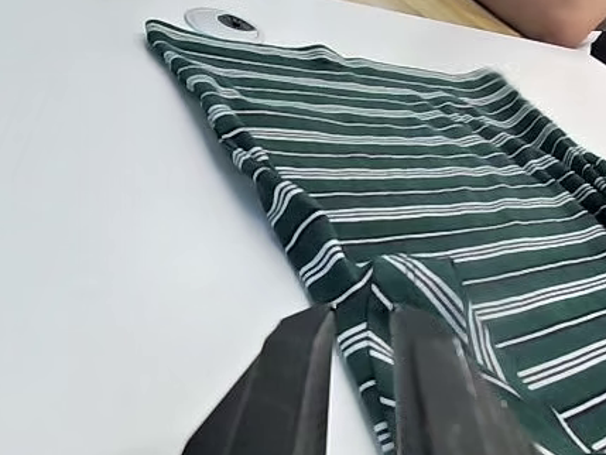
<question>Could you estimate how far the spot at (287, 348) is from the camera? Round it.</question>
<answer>3 in.</answer>
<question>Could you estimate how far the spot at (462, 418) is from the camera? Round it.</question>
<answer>2 in.</answer>
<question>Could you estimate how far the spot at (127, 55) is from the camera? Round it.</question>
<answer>11 in.</answer>
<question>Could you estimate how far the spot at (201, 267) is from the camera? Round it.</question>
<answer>7 in.</answer>
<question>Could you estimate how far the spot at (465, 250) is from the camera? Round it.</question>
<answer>9 in.</answer>
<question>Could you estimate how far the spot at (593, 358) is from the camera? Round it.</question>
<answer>8 in.</answer>
